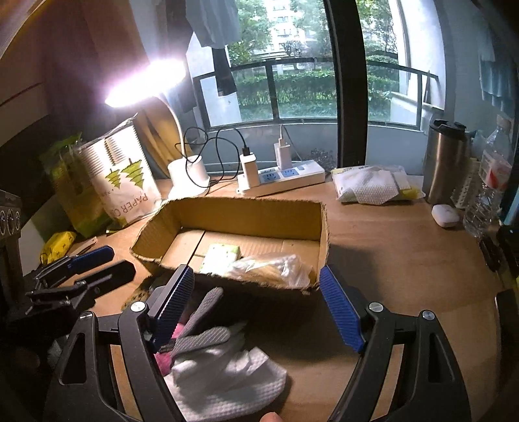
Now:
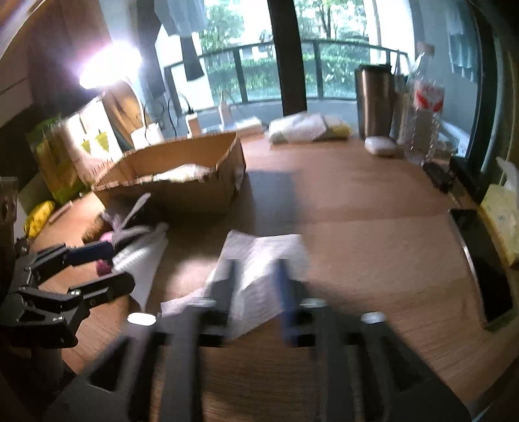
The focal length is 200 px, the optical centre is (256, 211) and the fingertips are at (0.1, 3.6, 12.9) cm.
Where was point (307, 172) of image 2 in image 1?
[385, 252]
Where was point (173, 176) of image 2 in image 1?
[259, 275]
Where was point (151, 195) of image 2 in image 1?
[224, 291]
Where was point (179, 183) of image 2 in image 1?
[272, 288]
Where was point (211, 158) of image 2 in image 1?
[288, 234]
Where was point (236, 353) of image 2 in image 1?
out of view
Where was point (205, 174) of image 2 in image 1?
[310, 285]
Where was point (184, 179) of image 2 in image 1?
[279, 285]
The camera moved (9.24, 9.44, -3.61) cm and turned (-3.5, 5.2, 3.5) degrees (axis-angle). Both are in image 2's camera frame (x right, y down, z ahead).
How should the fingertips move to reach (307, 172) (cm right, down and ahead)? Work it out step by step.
Match in image 1: (385, 252)
Lens distortion: too large to triangulate
Depth by eye ≈ 30.1 cm
Right of the camera ≈ 8.0 cm
Down from the camera ≈ -6.1 cm
From the fingertips = (right, down, depth) - fingertips = (8.0, -6.1, 30.1) - (0.1, 3.6, 12.9) = (7.9, -9.7, 17.2) cm
Between the fingers? no
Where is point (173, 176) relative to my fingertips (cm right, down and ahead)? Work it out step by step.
Match in image 1: (259, 275)
Lens distortion: small
Without the rotation = (259, 275) rotated by (3.5, -5.2, -3.5) degrees = (244, 262)
Shift in y = 262 - 176 = 86 px
Pixels from centre = 262 - 211 = 51 px
Depth = (focal length × move down - pixels from centre × move ahead) / shift = (200 × 9.44 - 51 × (-3.61)) / 86 = (1888 - (-184.11)) / 86 = 2072.11 / 86 = 24.1 cm
Right of the camera ≈ -10.8 cm
Down from the camera ≈ -4.6 cm
From the fingertips = (right, down, depth) - fingertips = (-10.8, -4.6, 24.1) - (0.1, 3.6, 12.9) = (-10.9, -8.2, 11.2) cm
Between the fingers? no
